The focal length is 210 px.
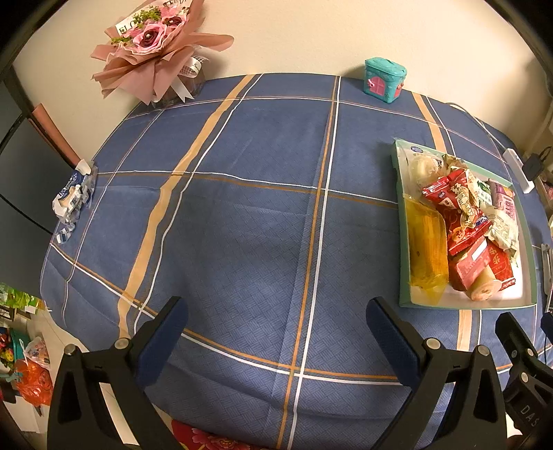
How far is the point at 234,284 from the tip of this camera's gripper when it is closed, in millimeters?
103

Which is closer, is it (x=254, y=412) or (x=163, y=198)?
(x=254, y=412)

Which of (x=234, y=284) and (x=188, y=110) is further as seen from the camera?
(x=188, y=110)

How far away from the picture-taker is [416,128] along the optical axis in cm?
29.2

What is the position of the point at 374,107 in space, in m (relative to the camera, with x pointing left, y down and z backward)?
(-0.192, -0.254, -0.325)

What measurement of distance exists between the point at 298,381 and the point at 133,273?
0.245m

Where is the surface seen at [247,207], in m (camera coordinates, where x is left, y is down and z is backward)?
(0.035, -0.038, -0.261)

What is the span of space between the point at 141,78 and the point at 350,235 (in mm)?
488

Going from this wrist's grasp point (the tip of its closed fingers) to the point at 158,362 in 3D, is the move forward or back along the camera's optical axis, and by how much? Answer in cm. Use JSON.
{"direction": "back", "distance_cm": 6.4}

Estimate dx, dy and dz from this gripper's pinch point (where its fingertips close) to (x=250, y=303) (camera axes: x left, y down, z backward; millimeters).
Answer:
(26, 33, -80)

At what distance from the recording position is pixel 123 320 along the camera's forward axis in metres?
0.212

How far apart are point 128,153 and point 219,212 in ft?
1.051

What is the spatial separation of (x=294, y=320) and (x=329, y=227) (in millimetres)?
110

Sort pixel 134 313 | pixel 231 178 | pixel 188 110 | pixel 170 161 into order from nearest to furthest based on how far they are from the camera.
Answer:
1. pixel 134 313
2. pixel 231 178
3. pixel 170 161
4. pixel 188 110

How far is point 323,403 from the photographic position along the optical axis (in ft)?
0.520

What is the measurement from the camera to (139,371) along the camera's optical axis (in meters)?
0.053

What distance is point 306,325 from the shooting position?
7.69 inches

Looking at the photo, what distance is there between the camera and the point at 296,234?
238mm

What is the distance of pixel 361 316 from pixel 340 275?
4.9cm

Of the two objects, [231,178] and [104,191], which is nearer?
[231,178]

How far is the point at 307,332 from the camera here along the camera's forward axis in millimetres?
192

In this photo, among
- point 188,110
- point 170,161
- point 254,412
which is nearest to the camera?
point 254,412

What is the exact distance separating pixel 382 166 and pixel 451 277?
0.583 ft

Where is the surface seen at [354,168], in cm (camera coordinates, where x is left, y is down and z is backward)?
(-10.9, -9.5, -26.7)

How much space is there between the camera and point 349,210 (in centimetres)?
24.2

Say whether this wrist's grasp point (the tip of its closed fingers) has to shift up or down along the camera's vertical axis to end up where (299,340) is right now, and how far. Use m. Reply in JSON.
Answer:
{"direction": "down", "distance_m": 0.065}

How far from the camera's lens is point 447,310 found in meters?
0.175
